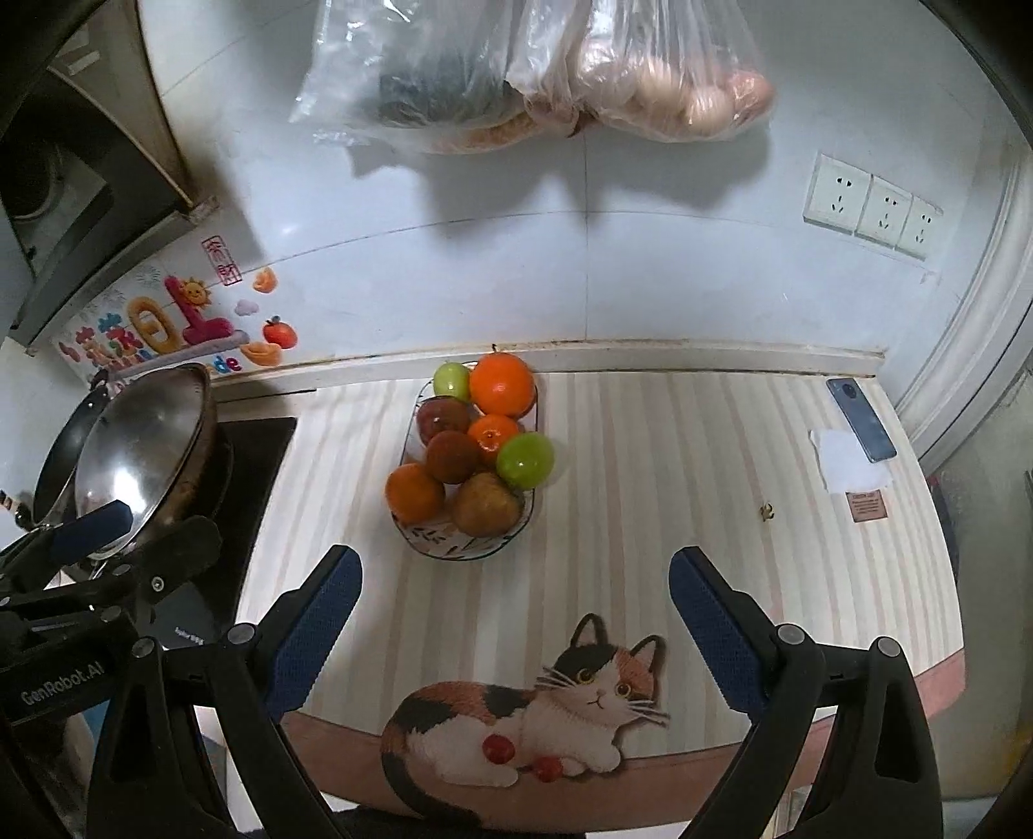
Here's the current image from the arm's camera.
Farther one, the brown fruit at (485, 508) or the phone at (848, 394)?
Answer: the phone
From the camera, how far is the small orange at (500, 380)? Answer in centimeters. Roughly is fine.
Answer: 45 cm
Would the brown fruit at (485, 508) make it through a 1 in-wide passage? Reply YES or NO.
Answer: NO
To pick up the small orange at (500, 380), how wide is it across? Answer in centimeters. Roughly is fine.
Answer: 7 cm
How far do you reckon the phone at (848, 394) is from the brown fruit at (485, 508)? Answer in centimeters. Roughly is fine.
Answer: 57 cm
